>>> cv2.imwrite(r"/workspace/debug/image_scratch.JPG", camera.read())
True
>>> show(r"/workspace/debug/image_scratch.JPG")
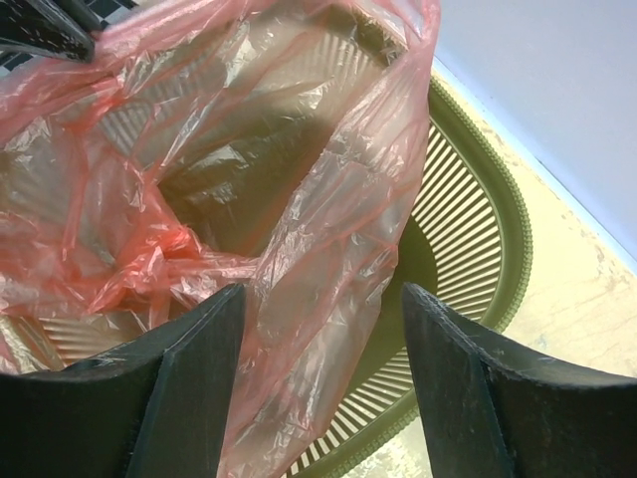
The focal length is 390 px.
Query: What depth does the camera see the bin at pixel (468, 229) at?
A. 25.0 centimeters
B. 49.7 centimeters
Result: A
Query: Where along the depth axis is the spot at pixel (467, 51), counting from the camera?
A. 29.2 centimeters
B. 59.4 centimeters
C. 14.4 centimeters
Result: B
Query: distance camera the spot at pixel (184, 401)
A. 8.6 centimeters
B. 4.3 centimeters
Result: A
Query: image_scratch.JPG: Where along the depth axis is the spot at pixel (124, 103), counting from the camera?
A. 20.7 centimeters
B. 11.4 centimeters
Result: A
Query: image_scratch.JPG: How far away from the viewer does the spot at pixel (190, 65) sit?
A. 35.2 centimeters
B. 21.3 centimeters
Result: B
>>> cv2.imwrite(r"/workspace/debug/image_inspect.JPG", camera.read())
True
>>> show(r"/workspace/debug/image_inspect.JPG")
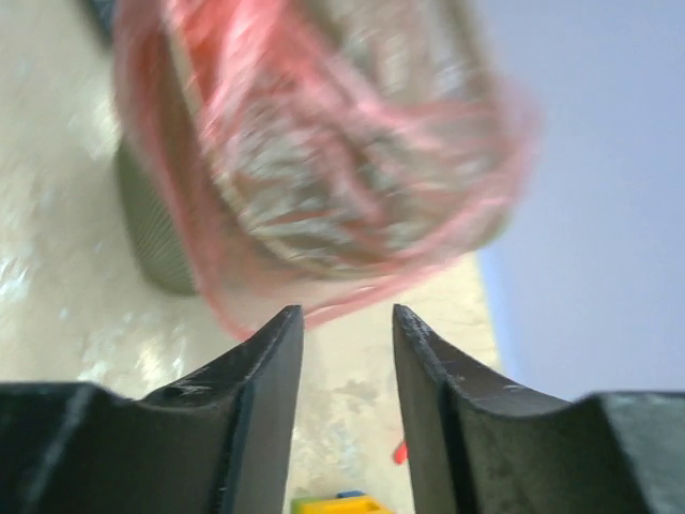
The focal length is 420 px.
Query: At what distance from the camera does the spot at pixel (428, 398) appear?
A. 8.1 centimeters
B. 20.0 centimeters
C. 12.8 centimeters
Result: A
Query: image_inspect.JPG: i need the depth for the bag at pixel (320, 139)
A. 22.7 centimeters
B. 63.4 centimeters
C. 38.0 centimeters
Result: A
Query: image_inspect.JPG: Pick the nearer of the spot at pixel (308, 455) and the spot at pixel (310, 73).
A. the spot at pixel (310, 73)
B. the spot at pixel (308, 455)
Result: A
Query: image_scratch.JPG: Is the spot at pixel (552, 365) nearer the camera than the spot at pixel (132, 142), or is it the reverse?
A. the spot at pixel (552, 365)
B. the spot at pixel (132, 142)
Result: A
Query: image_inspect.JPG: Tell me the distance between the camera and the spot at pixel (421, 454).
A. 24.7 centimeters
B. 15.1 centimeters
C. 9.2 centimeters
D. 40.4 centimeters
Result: C
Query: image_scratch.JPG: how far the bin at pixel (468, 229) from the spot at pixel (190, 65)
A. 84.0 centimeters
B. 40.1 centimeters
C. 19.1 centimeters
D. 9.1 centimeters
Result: C
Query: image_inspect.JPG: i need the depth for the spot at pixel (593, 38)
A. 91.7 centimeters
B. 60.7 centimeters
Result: B
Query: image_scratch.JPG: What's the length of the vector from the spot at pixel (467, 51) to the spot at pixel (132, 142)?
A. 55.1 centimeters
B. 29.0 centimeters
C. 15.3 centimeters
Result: A
